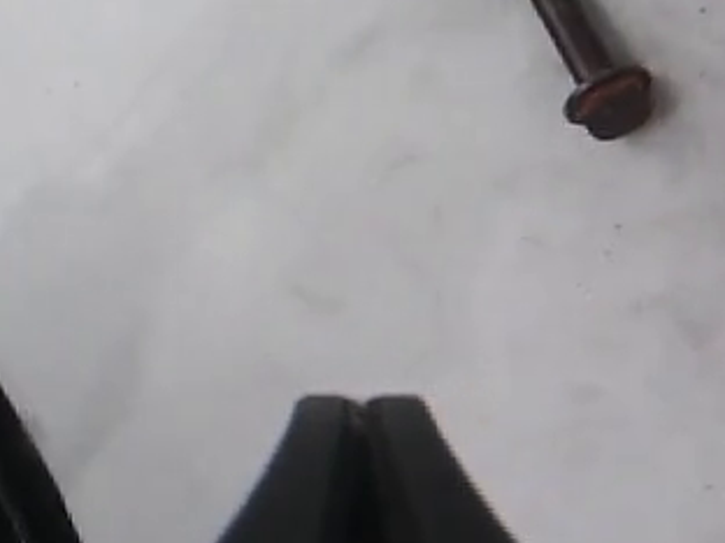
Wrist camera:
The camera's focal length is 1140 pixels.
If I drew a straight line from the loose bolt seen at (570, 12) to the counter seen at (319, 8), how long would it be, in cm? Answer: About 9.3 centimetres
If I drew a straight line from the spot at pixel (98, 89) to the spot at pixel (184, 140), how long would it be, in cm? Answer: About 5.2 centimetres
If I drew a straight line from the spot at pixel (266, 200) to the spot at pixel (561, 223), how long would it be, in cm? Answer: About 10.3 centimetres
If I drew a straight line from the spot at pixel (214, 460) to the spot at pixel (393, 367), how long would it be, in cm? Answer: About 7.9 centimetres
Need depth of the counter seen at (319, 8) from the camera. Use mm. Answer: About 321 millimetres
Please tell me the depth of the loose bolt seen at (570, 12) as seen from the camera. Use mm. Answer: About 252 millimetres
